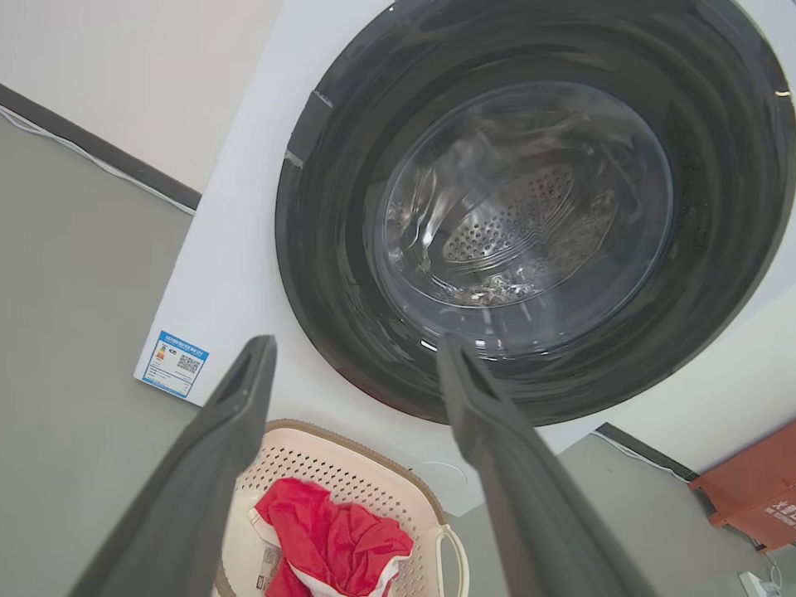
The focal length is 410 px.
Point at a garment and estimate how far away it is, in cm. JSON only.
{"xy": [346, 546], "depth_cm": 55.1}
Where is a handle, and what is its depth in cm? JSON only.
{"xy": [448, 533], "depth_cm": 56.5}
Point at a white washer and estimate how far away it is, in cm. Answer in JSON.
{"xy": [224, 305], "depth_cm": 52.3}
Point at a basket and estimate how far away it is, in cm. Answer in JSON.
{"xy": [305, 453], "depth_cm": 57.8}
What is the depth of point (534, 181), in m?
0.45
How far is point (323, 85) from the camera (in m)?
0.35
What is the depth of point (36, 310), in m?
0.61
